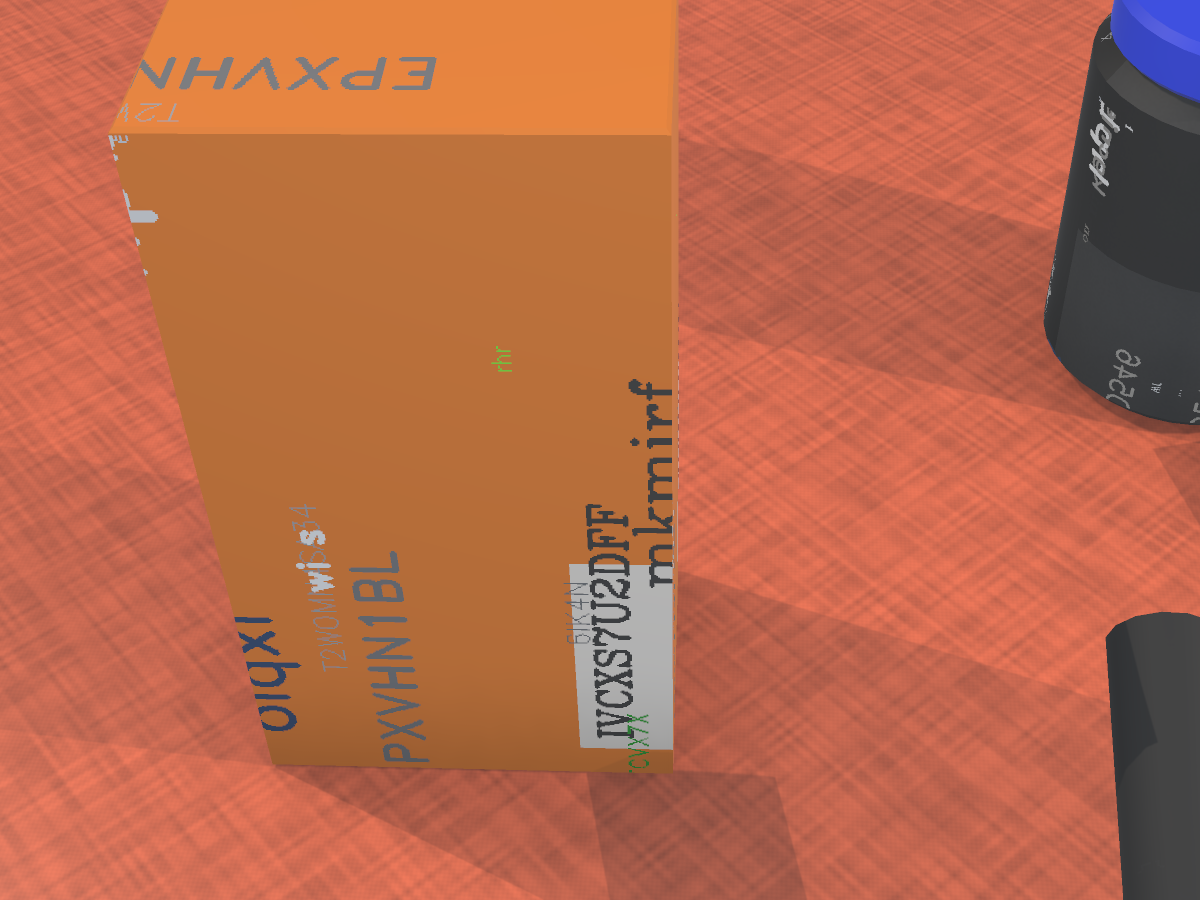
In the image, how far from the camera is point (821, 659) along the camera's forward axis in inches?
16.75

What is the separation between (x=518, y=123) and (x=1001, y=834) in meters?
0.198

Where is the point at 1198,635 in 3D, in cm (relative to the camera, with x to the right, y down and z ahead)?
(11.2, 3.5, 33.2)

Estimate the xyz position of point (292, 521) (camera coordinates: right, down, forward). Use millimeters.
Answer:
(-61, 14, 351)

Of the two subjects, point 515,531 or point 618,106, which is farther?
point 515,531

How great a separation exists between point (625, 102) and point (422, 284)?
1.90 inches

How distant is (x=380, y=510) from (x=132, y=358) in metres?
0.194

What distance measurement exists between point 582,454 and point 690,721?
10.4cm

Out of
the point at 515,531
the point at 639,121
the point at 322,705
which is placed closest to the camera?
the point at 639,121

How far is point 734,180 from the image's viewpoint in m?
0.569

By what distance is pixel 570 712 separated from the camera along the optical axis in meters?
0.388

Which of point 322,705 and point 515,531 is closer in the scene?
point 515,531

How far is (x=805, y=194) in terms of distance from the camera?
22.14 inches

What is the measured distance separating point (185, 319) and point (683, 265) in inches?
9.65

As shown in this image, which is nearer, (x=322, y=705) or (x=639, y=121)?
(x=639, y=121)

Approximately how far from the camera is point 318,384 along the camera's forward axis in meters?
0.325

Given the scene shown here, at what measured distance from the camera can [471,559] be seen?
35.6 centimetres

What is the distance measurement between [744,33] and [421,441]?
1.131 ft

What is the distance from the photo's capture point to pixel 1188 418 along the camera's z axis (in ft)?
1.547

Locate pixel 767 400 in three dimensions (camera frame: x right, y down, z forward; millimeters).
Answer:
(46, -14, 493)

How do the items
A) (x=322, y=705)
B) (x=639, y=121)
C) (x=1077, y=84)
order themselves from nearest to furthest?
(x=639, y=121) → (x=322, y=705) → (x=1077, y=84)

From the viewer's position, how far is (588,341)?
1.032 ft

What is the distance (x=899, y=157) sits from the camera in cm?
57.5
